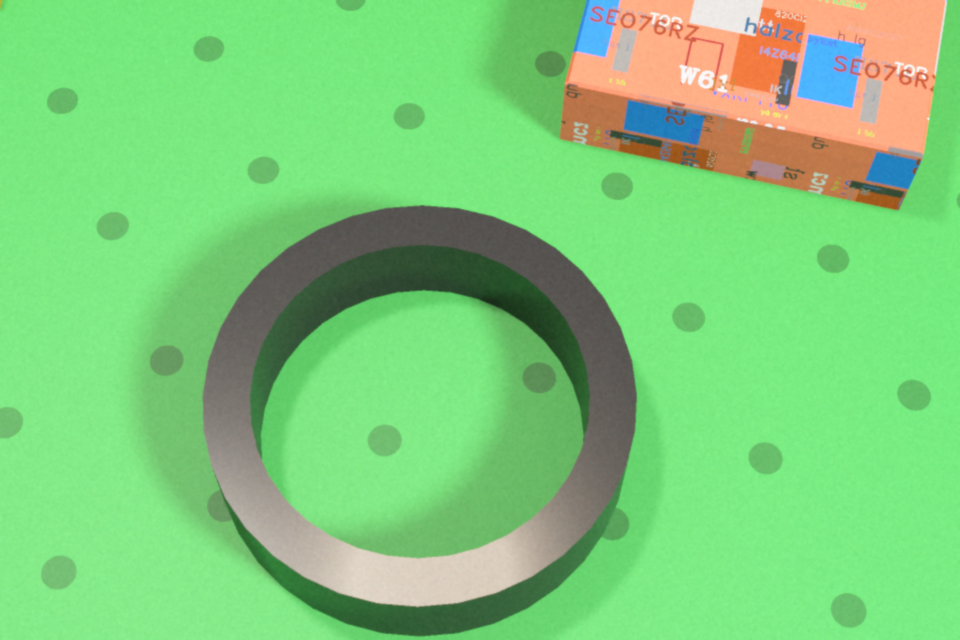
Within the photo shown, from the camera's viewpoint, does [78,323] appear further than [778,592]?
Yes

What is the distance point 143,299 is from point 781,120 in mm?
160

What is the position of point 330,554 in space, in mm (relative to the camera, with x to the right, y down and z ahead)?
(-32, 50, 378)

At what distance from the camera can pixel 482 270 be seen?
41.6 cm

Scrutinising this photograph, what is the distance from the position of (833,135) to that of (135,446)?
18.1 centimetres

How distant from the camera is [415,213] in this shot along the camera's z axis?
414mm

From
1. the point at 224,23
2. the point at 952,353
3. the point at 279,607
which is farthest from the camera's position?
the point at 224,23

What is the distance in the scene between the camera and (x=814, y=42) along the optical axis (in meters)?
0.43

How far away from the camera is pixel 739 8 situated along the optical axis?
0.44 m

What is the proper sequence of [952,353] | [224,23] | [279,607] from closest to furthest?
[279,607] < [952,353] < [224,23]

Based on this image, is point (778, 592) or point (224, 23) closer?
point (778, 592)

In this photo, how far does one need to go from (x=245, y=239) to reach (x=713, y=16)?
0.13 meters

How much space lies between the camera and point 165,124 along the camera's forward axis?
17.78 inches

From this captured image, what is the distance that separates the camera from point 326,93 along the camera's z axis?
45.6 centimetres

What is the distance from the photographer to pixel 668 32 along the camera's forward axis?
1.418 ft

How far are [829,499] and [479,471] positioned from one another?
8.2cm

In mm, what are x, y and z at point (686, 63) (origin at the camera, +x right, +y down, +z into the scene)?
(50, -62, 428)

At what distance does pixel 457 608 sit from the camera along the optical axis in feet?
1.24

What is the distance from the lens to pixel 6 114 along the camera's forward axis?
0.45m

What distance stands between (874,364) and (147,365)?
175 mm

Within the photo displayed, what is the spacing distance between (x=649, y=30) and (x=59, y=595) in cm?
19.4

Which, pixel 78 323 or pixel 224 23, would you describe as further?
pixel 224 23

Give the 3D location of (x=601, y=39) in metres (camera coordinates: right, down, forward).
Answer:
(0.030, -0.069, 0.431)
